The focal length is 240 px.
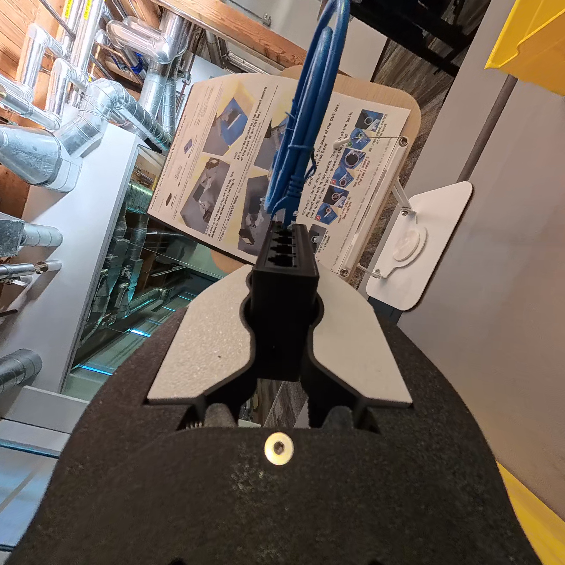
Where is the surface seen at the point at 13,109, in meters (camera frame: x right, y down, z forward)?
(-1.855, -1.194, 1.634)

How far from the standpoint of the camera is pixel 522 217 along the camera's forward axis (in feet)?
0.91

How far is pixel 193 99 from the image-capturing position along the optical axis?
47.6 centimetres

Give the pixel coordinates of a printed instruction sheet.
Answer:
(305, 171)

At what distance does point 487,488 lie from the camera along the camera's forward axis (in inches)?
1.87

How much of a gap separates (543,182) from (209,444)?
408mm

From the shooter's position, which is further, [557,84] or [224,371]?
[557,84]

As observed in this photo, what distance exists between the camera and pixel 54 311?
8.197 feet

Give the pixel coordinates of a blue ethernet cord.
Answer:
[301, 128]

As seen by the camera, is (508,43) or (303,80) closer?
(303,80)

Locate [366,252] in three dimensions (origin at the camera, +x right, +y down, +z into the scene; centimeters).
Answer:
(73.7, -26.5, 208.0)

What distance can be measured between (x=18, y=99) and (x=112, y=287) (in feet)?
7.72

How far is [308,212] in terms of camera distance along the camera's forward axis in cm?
36.3

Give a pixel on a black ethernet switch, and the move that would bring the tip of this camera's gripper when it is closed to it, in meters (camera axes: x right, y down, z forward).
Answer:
(285, 259), offset (0.002, -0.001, -0.046)

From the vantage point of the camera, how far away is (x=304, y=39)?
3995mm

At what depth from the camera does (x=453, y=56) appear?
1935mm

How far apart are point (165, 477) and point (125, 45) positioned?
3.77m

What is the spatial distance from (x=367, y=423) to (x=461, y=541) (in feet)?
0.08

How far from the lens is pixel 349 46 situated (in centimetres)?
408.3

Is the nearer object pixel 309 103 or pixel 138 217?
pixel 309 103
